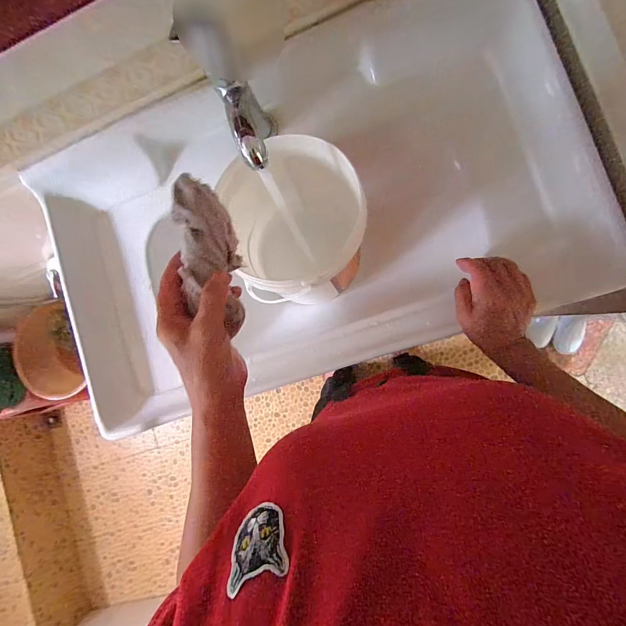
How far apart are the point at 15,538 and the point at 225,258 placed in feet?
5.952

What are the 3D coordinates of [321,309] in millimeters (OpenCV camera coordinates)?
(15, -5, 571)

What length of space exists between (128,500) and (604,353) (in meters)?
2.022

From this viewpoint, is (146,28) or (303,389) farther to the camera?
(303,389)

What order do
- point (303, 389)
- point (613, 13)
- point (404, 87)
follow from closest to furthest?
point (613, 13) → point (404, 87) → point (303, 389)

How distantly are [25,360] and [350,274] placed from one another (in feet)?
3.997

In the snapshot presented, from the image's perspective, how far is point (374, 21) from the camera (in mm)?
461

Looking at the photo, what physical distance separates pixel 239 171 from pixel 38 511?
1742mm

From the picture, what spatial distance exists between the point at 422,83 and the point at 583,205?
0.283 m

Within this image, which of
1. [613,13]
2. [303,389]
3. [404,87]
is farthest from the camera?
[303,389]

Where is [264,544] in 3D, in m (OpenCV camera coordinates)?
(-0.027, 0.127, 0.179)

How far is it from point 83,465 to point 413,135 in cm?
180.4

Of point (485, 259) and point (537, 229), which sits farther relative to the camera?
point (537, 229)

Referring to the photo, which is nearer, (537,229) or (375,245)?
(537,229)

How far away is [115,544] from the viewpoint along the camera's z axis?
57.51 inches

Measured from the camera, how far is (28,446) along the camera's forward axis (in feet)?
4.566

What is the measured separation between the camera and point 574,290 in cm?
43.2

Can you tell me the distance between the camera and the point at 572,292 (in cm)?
43.3

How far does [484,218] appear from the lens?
0.494 meters

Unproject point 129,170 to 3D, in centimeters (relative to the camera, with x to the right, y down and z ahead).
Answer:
(-31.2, -24.3, 55.3)

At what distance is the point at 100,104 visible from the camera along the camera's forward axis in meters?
0.479

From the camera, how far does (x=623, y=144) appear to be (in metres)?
0.405

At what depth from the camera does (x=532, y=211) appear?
0.463m
